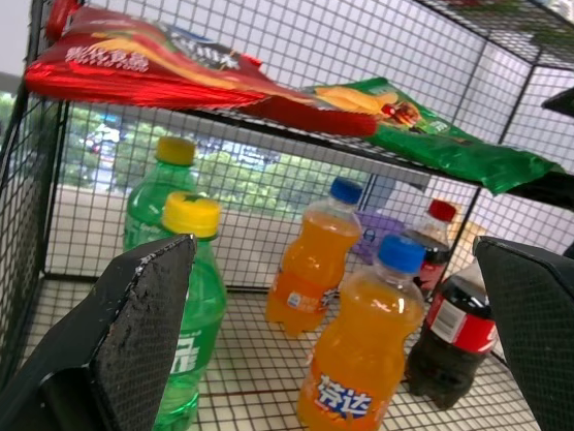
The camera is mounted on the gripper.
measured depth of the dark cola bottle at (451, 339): 0.34 metres
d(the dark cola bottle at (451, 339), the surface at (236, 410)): 0.19 metres
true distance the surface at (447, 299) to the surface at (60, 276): 0.35 metres
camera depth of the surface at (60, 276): 0.37 metres
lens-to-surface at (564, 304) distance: 0.07 metres
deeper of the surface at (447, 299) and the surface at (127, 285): The surface at (447, 299)
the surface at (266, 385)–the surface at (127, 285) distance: 0.29 metres
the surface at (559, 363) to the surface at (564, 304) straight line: 0.01 metres
